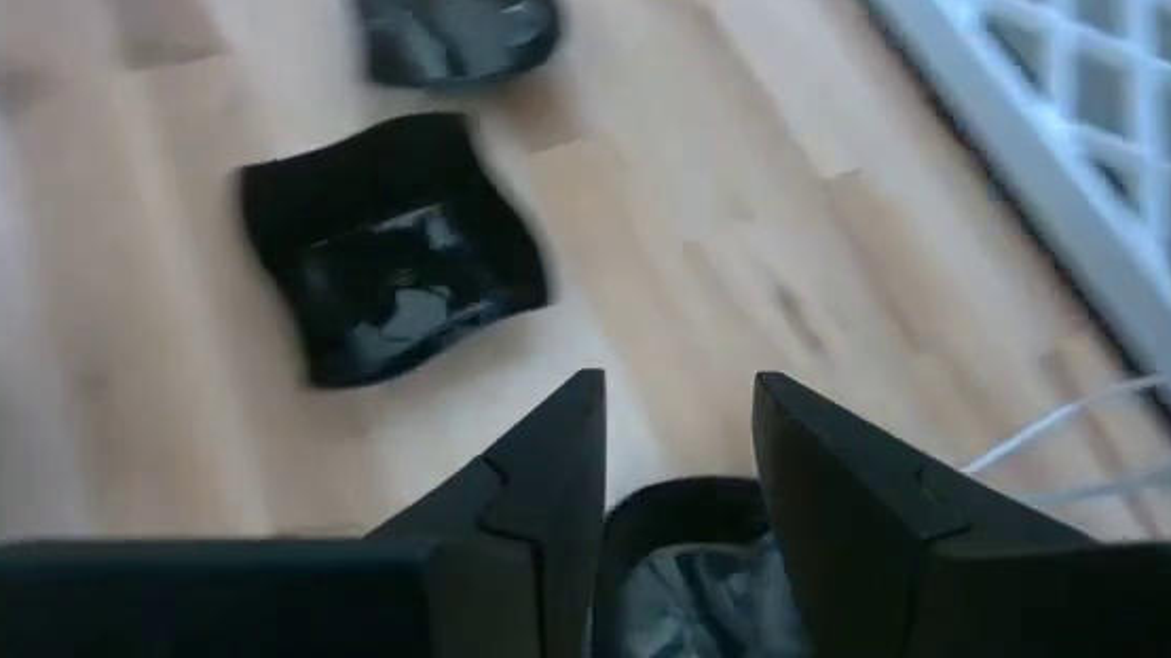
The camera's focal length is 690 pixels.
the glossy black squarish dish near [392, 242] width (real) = 8.2 cm.
